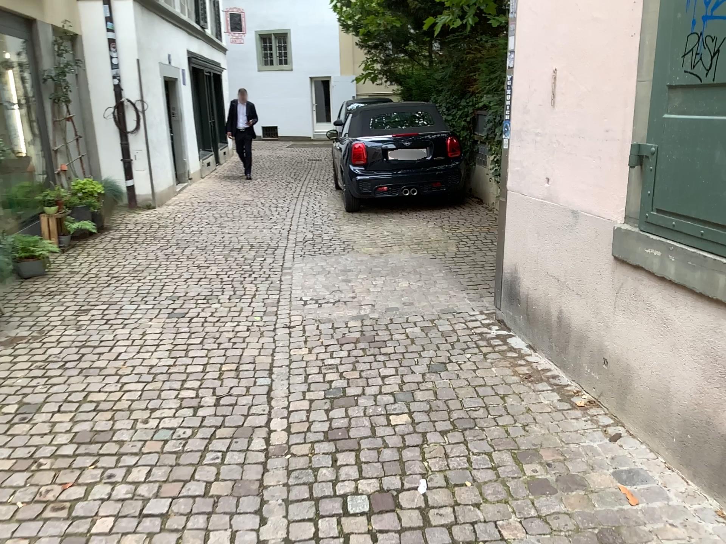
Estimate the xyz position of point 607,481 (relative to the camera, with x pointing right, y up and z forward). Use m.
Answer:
(0.96, -0.81, 2.32)

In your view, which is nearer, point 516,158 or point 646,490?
point 646,490

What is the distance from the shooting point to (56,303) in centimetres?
465

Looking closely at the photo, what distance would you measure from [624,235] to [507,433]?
100cm

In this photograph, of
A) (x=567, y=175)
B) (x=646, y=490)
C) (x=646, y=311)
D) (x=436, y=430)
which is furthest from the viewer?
(x=567, y=175)

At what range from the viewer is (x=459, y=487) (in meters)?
2.35

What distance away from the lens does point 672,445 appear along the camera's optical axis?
7.80ft

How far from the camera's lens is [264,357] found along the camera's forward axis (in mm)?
3627

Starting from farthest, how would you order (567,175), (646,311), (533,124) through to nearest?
(533,124)
(567,175)
(646,311)

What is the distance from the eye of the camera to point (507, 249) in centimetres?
386

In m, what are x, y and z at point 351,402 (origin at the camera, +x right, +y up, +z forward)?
(-0.03, -0.66, 3.05)

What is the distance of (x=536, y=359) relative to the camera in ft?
11.2

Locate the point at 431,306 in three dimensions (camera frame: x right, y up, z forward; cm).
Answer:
(54, -25, 443)

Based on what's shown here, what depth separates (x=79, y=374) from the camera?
11.2 ft

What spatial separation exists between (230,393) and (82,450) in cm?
76

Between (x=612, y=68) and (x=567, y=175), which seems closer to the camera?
(x=612, y=68)

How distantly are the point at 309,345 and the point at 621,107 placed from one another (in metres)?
2.20

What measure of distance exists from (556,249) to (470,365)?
0.79 m

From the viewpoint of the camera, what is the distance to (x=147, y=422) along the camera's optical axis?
9.49 feet

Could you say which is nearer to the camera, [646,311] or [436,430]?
[646,311]

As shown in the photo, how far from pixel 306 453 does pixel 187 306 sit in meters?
2.27

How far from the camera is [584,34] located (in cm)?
281

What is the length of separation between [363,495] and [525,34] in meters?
2.60
